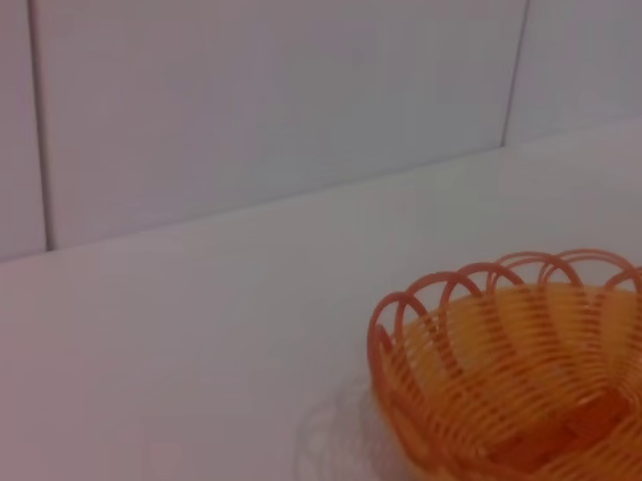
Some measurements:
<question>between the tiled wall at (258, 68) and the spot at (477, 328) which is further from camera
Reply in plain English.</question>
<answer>Probably the tiled wall at (258, 68).</answer>
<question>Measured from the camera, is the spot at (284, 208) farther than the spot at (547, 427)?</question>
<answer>Yes.</answer>
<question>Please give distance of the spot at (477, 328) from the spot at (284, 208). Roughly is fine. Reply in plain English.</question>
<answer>Straight line: 21 cm.</answer>
